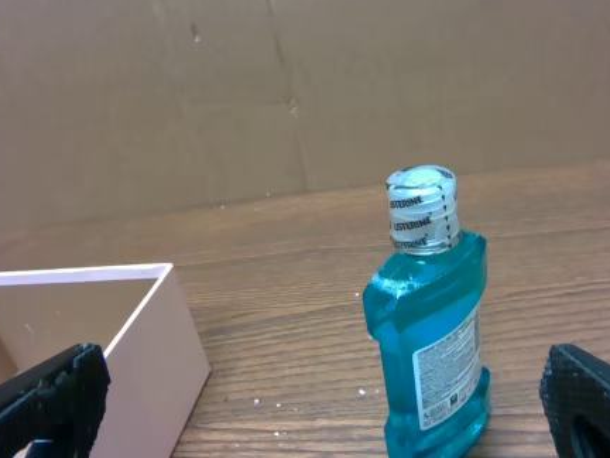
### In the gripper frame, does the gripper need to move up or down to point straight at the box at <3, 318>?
down

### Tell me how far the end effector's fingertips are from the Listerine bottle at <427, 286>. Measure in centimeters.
11.9

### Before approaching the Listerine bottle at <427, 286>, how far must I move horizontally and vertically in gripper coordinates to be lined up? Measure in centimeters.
right 4.8, then down 4.8

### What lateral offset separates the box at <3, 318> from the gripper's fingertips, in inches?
left 10.2

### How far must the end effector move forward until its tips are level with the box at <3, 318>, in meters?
0.225

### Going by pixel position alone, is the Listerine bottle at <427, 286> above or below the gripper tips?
above

